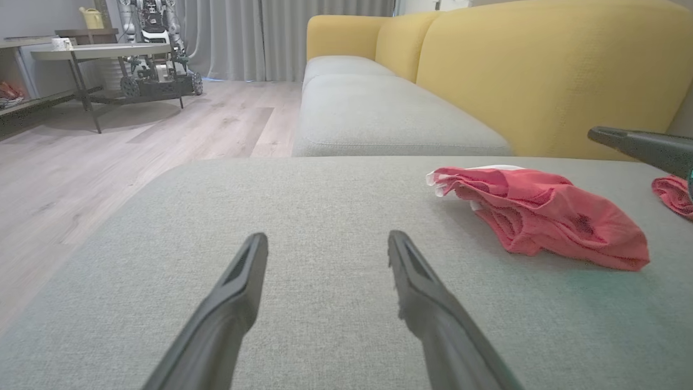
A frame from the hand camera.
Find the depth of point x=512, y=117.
About 86cm
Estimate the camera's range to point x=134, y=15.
About 225cm
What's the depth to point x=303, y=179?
About 45cm
